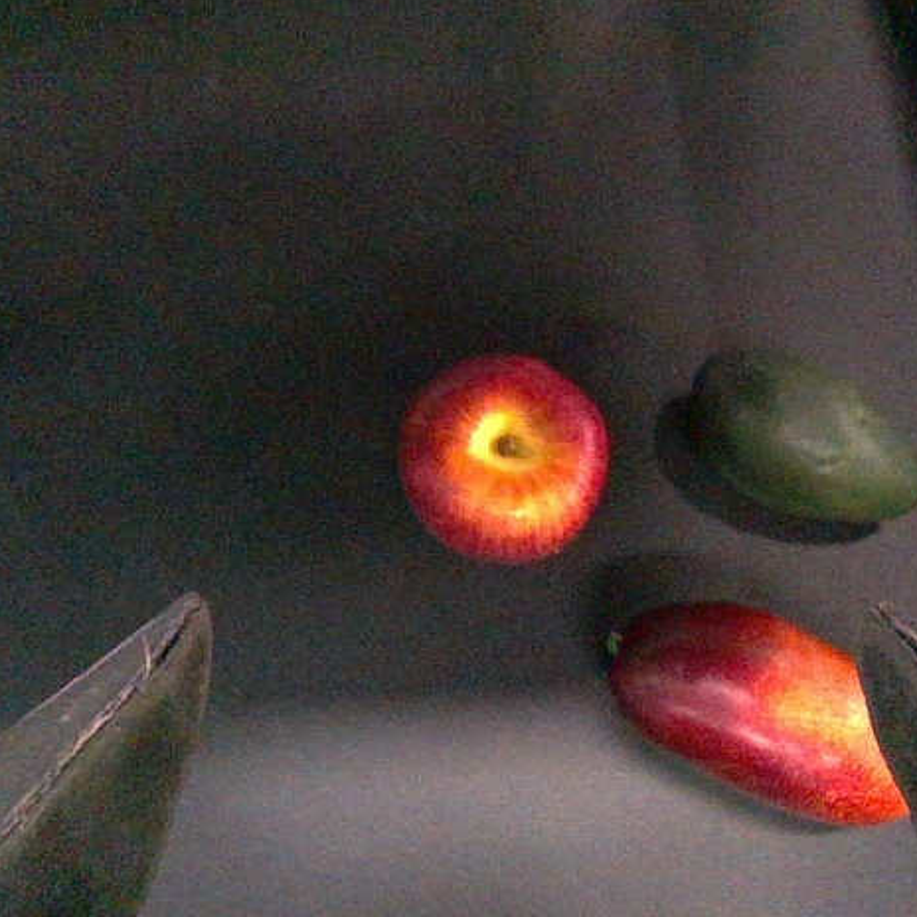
The oblong red-orange fruit near (755,710) is to the right of the end effector, true? Reply YES or NO.
YES
What lateral offset do the fingertips have to make up to be aligned with the dark green avocado-like fruit near (807,439), in centimetres?
12.1 centimeters right to line up with the dark green avocado-like fruit near (807,439).
how far ahead of the gripper tips is the dark green avocado-like fruit near (807,439) along its axis
Use centimetres.
About 18.7 centimeters.
How far to go forward till I'm level with the apple, in centimetres?
About 17.4 centimeters.
Along the approach direction, how far must the gripper still advance to reach the oblong red-orange fruit near (755,710), in centimetres?
Close to 10.7 centimeters.
